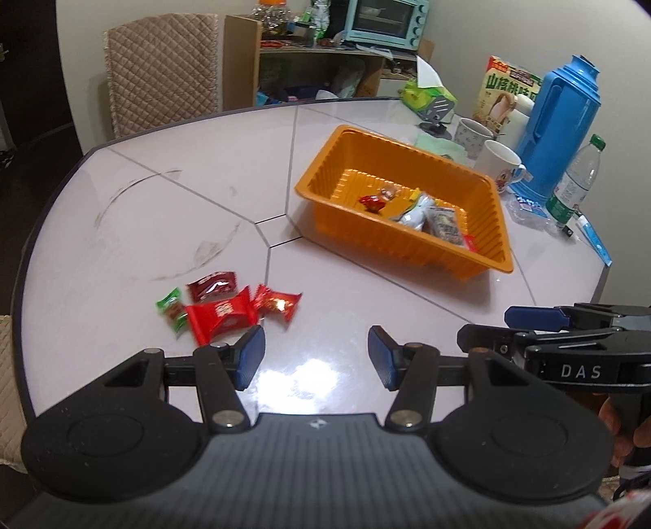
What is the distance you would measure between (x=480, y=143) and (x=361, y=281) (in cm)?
47.8

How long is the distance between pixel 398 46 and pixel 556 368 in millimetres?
1505

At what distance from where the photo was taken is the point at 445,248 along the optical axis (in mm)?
306

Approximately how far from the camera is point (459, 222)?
44.1cm

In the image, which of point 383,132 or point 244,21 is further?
point 244,21

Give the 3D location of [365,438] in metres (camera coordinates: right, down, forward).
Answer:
(0.010, 0.037, 0.054)

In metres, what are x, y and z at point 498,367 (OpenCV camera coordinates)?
(0.055, 0.034, 0.076)

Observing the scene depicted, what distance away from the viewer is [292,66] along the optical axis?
130.5 centimetres

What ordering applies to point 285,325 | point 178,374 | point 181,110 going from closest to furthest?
1. point 178,374
2. point 285,325
3. point 181,110

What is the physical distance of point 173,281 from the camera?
1.012 ft

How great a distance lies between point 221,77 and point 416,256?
1333 mm

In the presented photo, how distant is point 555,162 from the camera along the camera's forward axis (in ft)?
1.513

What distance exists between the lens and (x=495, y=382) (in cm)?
7.5

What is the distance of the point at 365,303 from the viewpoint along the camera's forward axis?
1.072 feet

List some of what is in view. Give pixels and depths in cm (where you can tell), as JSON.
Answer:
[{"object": "small red candy", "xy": [372, 202], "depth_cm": 40.8}, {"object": "blue thermos", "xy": [565, 121]}, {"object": "snack box", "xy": [508, 89], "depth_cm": 57.0}, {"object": "large red packet", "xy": [221, 318], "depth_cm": 25.9}, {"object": "orange plastic tray", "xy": [321, 179], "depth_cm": 37.4}, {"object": "tissue pack", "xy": [427, 94], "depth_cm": 66.7}]

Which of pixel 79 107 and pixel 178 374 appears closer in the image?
pixel 178 374

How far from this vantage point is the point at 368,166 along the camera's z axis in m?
0.476

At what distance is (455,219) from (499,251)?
76 millimetres
